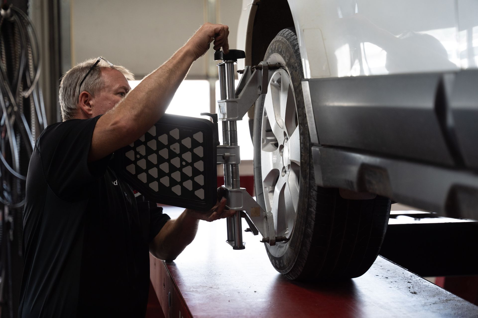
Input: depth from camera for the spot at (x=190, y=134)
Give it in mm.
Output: 1808mm
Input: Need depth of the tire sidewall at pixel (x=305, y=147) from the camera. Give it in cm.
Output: 169.1cm
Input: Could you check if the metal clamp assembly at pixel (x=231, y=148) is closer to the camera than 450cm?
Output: Yes
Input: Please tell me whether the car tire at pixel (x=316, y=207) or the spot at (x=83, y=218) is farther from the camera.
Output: The spot at (x=83, y=218)
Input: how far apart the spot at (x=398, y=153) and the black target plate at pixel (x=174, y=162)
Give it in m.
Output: 0.680m
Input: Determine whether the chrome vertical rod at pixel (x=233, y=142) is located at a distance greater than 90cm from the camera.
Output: Yes
